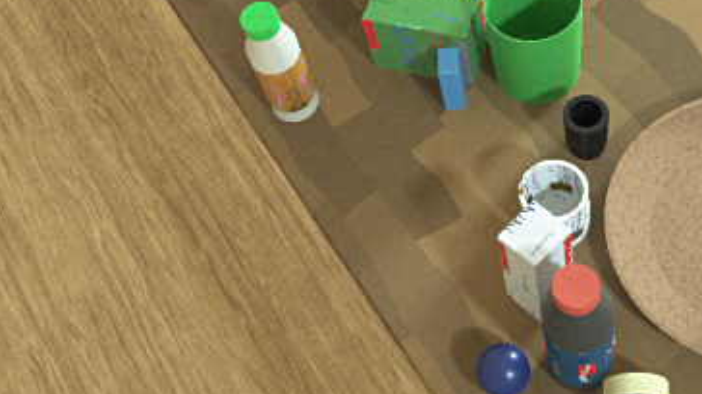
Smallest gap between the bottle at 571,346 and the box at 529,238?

Approximately 1.5 cm.

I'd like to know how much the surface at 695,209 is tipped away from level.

Approximately 0 deg.

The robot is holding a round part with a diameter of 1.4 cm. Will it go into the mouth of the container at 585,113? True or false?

True.

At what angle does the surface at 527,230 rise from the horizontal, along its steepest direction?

Approximately 0 deg.

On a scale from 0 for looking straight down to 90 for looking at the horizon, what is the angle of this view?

Approximately 30 deg.

